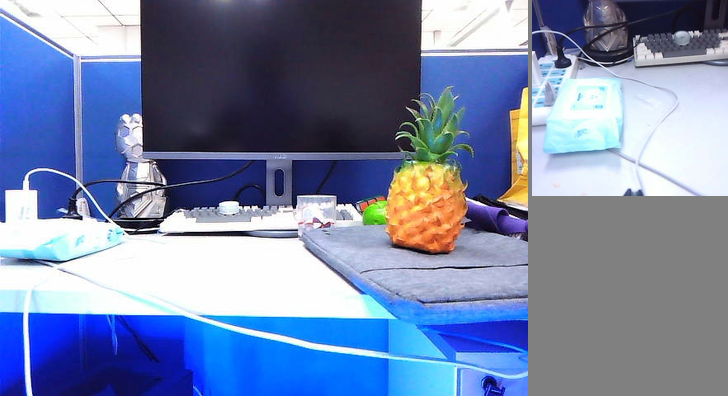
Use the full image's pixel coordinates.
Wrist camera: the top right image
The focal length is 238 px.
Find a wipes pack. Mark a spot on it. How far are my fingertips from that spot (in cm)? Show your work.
Where the fingertips would meet: at (634, 193), depth: about 9.5 cm
Wipes pack: at (585, 112), depth: about 40.2 cm
Forward = object depth - fingertip depth = 40.2 - 9.5 = 30.7 cm
Right of the fingertips: about -11.2 cm
Down from the fingertips: about -1.1 cm
Distance = sqrt(forward^2 + right^2 + down^2) = sqrt(30.7^2 + (-11.2)^2 + (-1.1)^2) = 32.7 cm
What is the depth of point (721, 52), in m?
0.659
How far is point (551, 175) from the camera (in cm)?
36.0
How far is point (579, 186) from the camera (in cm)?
34.1
